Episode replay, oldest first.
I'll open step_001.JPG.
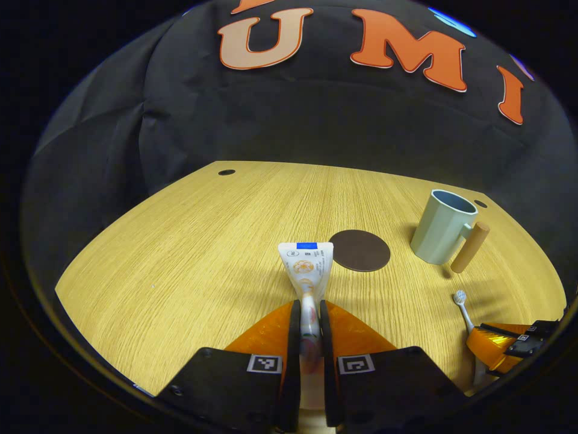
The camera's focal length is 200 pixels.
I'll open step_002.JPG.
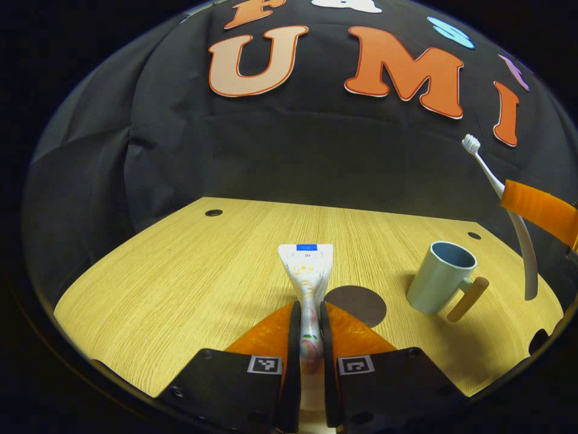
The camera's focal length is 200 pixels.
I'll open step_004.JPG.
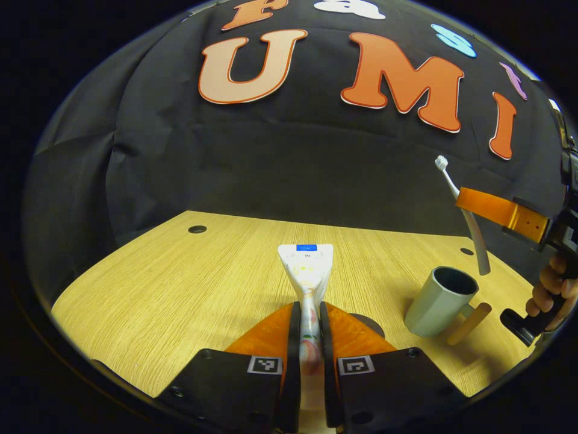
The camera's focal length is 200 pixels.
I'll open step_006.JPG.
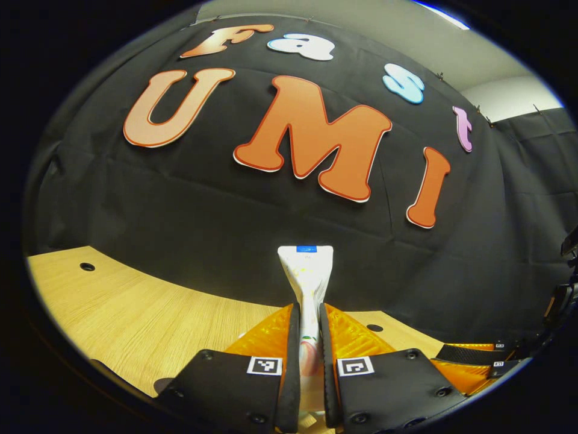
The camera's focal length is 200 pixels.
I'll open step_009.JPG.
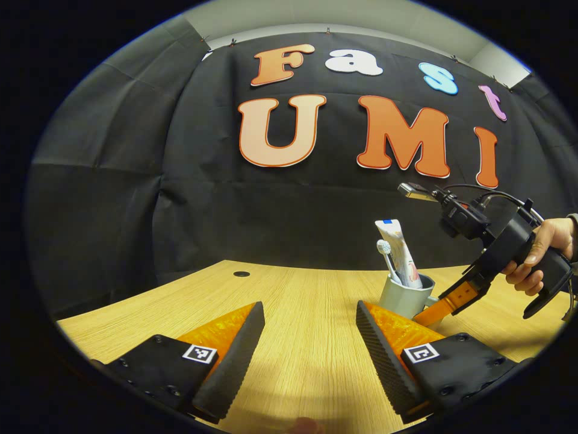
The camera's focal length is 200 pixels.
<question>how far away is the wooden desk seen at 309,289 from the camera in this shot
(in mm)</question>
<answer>526 millimeters</answer>
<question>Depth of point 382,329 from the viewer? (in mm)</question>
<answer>90 millimeters</answer>
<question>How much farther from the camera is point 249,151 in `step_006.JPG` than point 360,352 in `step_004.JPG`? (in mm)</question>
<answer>362 millimeters</answer>
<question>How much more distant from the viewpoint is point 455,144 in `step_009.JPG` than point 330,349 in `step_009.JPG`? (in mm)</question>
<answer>244 millimeters</answer>
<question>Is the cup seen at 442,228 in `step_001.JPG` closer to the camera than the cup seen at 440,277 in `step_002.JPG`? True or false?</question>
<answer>False</answer>
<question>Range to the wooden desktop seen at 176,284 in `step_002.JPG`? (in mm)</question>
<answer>231 millimeters</answer>
